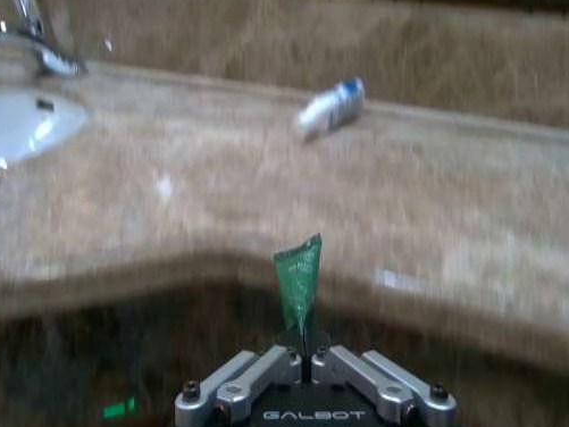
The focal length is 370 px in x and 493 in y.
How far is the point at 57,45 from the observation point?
29.20 inches

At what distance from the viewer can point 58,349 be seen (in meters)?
0.379

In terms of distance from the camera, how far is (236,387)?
13.2cm

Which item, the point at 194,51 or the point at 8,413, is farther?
the point at 194,51

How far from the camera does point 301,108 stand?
630 mm

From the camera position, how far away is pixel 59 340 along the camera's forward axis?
37.3 centimetres

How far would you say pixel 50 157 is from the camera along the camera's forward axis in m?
0.498

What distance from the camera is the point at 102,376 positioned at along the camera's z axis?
40.6 cm

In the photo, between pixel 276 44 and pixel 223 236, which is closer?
pixel 223 236

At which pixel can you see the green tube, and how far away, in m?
(300,283), 0.230 m

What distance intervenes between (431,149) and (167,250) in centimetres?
37.6

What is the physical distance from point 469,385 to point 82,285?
390mm

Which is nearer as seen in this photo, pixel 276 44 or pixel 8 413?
pixel 8 413

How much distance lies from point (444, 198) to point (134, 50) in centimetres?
64.4

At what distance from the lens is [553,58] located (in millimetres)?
549

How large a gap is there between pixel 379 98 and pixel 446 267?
34.5 cm

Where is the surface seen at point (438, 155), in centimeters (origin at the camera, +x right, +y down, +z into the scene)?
(21.5, -6.1, 51.7)

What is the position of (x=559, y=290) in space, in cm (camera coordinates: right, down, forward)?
(24.9, 5.2, 33.3)
